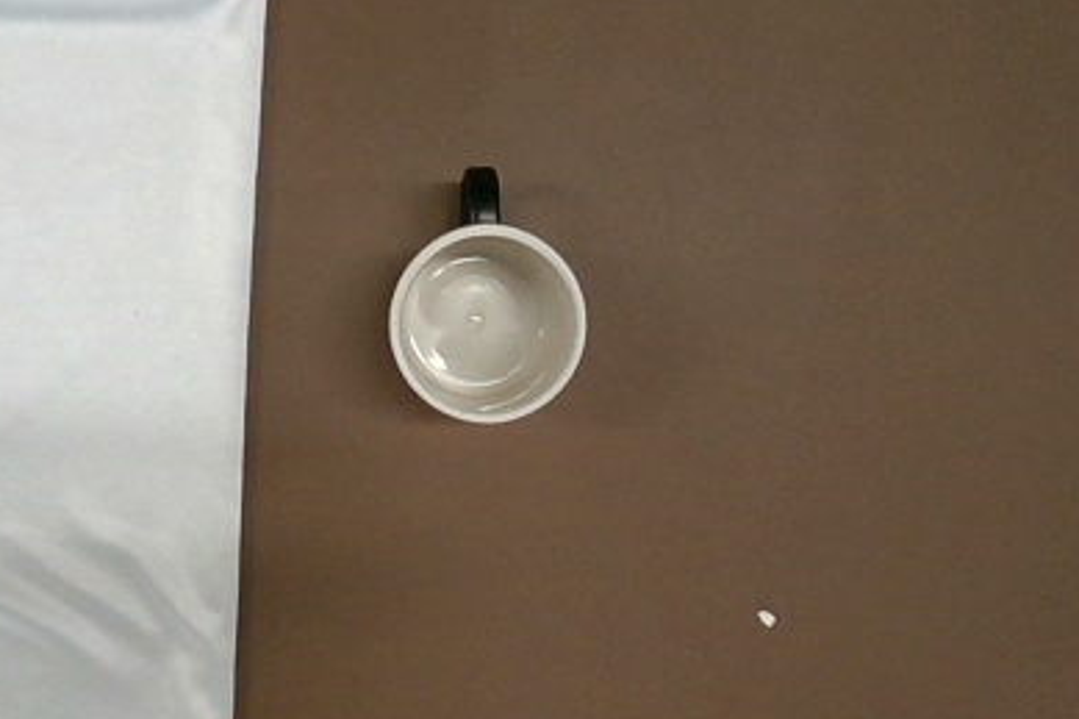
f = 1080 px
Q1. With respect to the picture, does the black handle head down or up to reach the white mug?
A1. down

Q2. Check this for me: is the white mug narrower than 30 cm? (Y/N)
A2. Y

